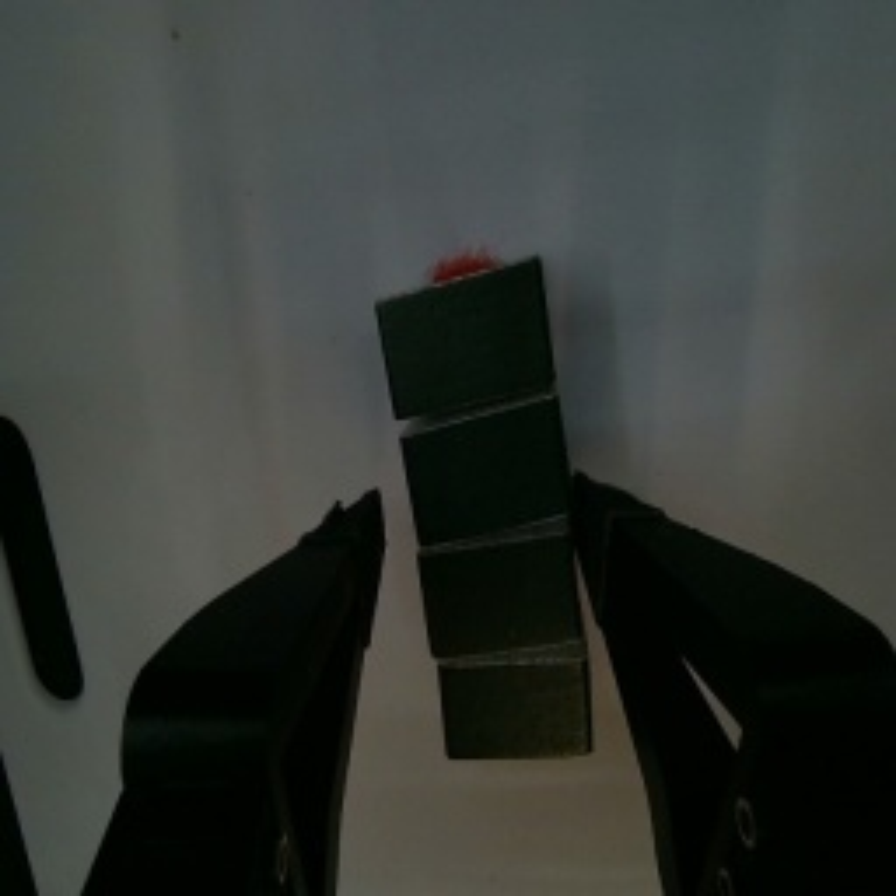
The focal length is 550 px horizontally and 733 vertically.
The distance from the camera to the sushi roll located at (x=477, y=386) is 11.9 centimeters.
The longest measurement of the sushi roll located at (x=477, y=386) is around 3.6 centimeters.
